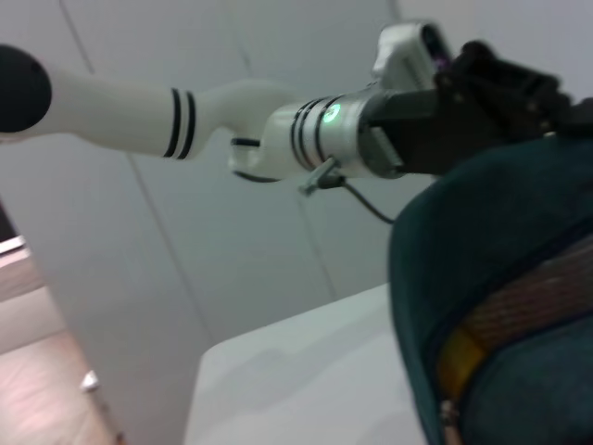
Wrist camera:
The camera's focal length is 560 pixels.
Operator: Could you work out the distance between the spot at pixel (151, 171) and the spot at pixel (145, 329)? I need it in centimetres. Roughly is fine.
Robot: Somewhere around 40 centimetres.
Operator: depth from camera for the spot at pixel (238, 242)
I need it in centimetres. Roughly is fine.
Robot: About 129 centimetres.
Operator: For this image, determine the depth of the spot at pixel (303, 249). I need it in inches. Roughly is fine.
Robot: Close to 51 inches.
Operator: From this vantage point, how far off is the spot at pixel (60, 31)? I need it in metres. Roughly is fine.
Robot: 1.13 metres from the camera.
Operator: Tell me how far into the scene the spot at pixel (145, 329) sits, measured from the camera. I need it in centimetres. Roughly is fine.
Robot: Its depth is about 137 centimetres.
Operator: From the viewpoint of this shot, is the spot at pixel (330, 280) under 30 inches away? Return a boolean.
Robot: false
